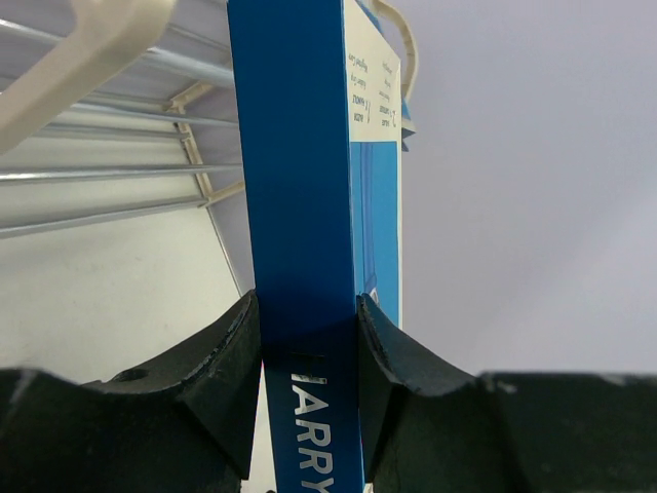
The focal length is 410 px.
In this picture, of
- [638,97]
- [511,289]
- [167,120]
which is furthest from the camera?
[167,120]

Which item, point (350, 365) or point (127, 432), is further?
point (350, 365)

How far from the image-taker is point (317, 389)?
0.442 feet

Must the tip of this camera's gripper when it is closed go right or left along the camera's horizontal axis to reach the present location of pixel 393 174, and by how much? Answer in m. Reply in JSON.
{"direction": "right", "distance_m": 0.038}

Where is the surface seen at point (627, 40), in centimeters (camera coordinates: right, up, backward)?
(37.4, 26.1, -49.5)

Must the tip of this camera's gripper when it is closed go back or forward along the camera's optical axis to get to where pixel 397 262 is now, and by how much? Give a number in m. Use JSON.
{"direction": "forward", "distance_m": 0.066}

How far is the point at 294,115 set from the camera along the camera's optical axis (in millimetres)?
113

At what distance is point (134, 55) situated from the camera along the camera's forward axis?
0.547 ft

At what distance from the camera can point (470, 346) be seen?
26.08 inches

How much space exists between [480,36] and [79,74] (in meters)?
0.544

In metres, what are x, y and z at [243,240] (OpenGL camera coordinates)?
(-0.153, 0.019, -0.746)

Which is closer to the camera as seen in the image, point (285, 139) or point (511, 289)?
point (285, 139)

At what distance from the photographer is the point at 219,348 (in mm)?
90

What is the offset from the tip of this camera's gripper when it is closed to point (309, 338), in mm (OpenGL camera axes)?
(0, -11, 20)

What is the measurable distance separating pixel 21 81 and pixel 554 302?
65.4cm

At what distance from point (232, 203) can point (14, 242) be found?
36.1cm

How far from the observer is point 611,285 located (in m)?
0.565

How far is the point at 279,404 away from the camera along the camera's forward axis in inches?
5.56

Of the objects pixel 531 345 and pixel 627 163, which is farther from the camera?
pixel 531 345

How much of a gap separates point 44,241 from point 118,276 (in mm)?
97

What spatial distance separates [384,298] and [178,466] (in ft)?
0.437

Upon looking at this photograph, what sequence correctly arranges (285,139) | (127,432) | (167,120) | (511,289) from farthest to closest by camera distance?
(167,120)
(511,289)
(285,139)
(127,432)

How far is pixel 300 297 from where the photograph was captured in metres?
0.126

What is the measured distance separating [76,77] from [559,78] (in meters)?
0.571

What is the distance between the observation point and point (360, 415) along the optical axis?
122 millimetres

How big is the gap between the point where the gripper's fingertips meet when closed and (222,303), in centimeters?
57.0

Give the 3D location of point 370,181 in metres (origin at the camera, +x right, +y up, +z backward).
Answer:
(0.015, 0.025, -0.144)
